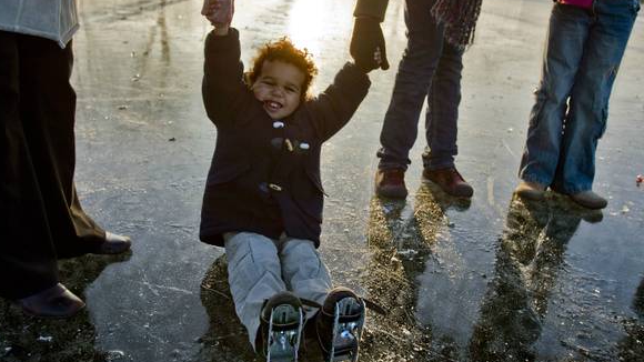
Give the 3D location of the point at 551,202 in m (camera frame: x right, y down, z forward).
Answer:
(1.26, 0.12, 3.05)

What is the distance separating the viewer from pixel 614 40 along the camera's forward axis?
9.35 ft

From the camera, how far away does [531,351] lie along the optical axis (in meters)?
1.78

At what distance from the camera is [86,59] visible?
5.41m

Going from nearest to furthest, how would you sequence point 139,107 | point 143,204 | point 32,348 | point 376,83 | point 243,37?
point 32,348 → point 143,204 → point 139,107 → point 376,83 → point 243,37

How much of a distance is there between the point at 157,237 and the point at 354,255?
2.73ft

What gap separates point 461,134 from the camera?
4.01 meters

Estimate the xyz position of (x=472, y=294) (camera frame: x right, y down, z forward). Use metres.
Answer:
(0.56, 0.43, 2.06)

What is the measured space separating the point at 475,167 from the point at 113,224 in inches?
86.4

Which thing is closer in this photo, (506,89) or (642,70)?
(506,89)

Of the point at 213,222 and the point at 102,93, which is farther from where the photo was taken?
the point at 102,93

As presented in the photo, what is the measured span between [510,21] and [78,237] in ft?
43.1

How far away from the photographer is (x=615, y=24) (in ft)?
9.27

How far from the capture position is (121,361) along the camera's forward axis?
1.53 metres

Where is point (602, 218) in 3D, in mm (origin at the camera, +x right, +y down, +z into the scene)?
(1456, 193, 2903)

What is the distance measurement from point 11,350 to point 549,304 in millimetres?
1823

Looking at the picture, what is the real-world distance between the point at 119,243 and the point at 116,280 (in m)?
0.21

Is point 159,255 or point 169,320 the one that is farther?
point 159,255

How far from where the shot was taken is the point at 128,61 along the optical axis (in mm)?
5499

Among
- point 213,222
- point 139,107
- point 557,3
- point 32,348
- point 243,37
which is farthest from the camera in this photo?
point 243,37

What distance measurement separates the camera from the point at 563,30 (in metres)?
2.92

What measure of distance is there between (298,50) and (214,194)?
64 centimetres

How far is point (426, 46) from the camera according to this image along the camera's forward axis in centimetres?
282
